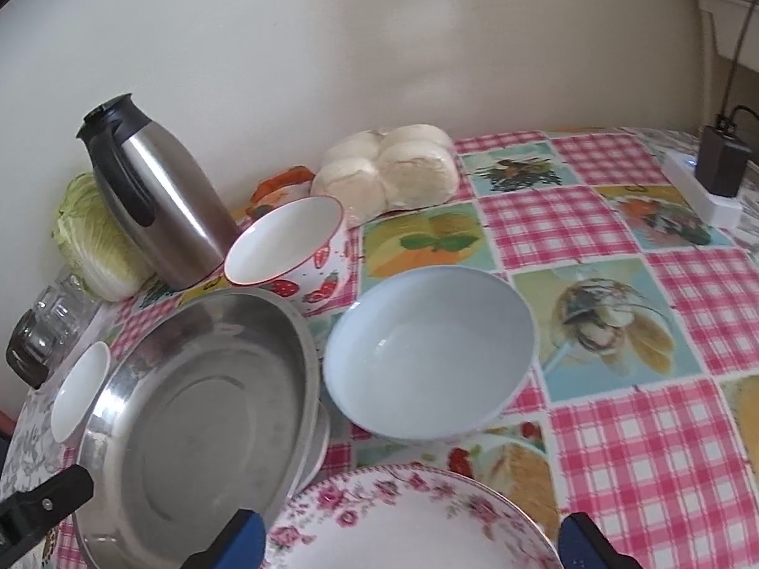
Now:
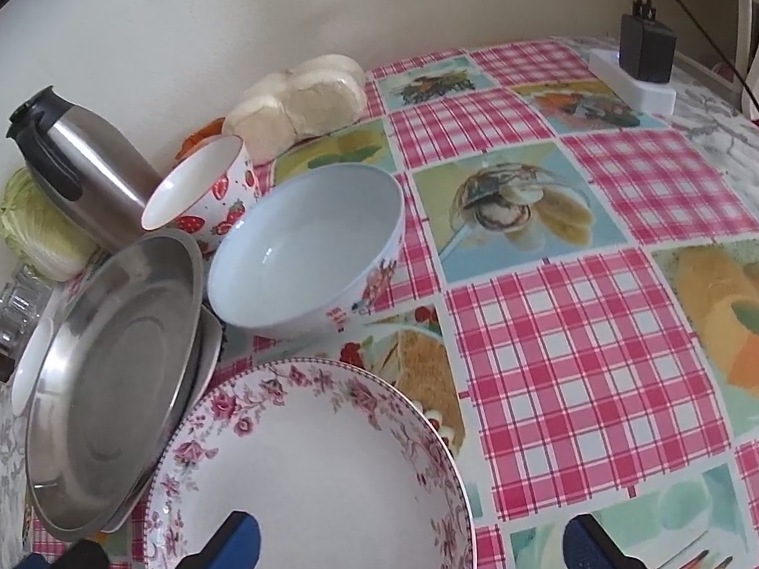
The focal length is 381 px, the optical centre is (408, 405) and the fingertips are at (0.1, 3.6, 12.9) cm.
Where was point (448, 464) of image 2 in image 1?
out of view
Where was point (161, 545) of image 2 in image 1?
out of view
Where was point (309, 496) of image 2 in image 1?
out of view
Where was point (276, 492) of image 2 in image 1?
out of view
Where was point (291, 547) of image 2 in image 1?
out of view
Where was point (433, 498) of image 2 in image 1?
out of view
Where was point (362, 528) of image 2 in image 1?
out of view
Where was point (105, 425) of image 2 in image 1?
[171, 482]
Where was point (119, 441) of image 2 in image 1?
[189, 504]
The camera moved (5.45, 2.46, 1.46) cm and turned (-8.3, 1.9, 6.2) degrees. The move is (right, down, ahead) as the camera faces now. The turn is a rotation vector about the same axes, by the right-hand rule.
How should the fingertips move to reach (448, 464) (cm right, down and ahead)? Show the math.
In image 1: out of view, so can't triangulate
Depth ~ 13.9 cm
Right of the camera = (x - centre x) * depth / focal length = (448 - 408) * 13.9 / 381 = 1.5 cm
Down from the camera = (y - centre y) * depth / focal length = (464 - 405) * 13.9 / 381 = 2.2 cm
Offset = (right, down, depth) - fingertips = (1.5, 2.2, 13.9) - (0.1, 3.6, 12.9) = (1.4, -1.4, 1.0) cm
If I closed now, would that point be between the fingertips? maybe
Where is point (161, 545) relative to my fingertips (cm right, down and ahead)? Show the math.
In image 1: out of view, so can't triangulate
Depth ~ 17.0 cm
Right of the camera ~ -13.8 cm
Down from the camera ~ 7.9 cm
Offset = (right, down, depth) - fingertips = (-13.8, 7.9, 17.0) - (0.1, 3.6, 12.9) = (-13.9, 4.3, 4.1) cm
If I closed now, would that point be between the fingertips? no
